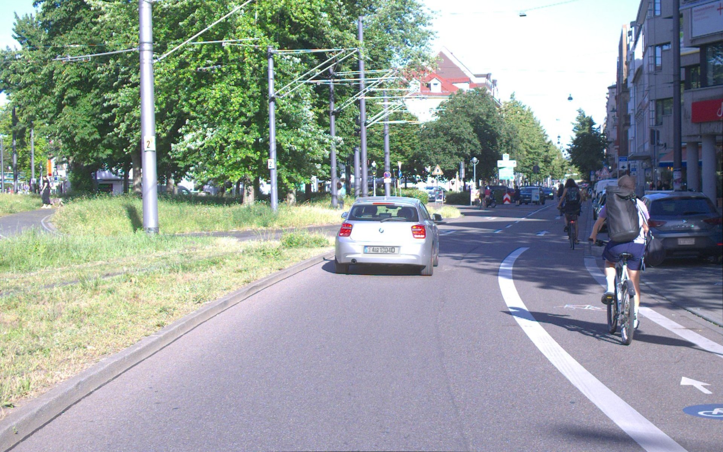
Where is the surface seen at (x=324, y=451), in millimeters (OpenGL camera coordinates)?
(-210, -1368, -7727)

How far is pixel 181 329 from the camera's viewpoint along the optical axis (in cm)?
1329

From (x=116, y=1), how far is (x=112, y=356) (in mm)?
54935

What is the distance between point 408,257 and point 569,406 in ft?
41.3

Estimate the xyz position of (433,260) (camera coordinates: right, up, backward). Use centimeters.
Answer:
(128, -68, -2226)

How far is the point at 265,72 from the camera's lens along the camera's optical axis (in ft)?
181

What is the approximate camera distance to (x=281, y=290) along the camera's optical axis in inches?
774

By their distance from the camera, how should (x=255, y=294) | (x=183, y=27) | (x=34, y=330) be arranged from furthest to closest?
(x=183, y=27) > (x=255, y=294) > (x=34, y=330)

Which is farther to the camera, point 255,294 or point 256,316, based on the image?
point 255,294

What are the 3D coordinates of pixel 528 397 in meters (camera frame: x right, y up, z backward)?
(1.31, -1.34, -9.93)

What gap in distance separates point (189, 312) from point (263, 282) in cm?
459

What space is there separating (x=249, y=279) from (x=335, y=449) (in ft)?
43.8

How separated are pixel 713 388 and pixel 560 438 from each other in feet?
9.23

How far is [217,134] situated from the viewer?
55.7 meters

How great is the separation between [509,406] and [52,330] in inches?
219

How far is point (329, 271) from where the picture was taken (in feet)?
78.3

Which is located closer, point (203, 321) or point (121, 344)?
point (121, 344)

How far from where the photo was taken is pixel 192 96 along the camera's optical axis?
5601cm

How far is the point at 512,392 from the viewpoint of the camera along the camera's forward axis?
33.3ft

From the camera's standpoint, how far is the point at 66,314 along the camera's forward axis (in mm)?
14285

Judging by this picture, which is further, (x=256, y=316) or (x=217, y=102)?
(x=217, y=102)

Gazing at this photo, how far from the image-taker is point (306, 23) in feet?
189

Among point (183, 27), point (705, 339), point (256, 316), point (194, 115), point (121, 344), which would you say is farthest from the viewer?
point (194, 115)
